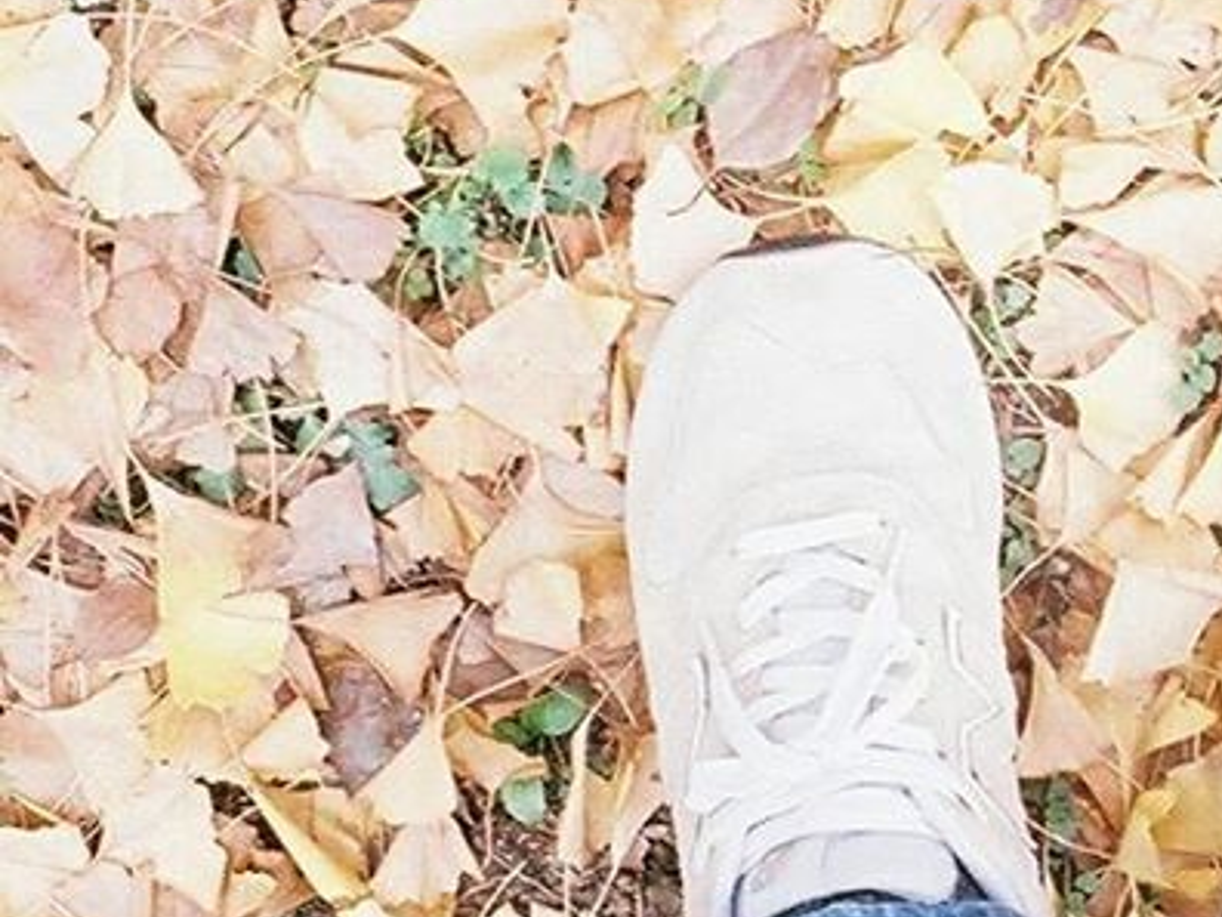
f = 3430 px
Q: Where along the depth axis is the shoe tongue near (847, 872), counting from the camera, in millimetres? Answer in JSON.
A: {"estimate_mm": 951}
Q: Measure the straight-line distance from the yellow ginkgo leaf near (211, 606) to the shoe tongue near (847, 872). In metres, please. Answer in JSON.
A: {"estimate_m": 0.195}
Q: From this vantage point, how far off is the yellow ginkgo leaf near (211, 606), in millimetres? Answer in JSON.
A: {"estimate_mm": 969}
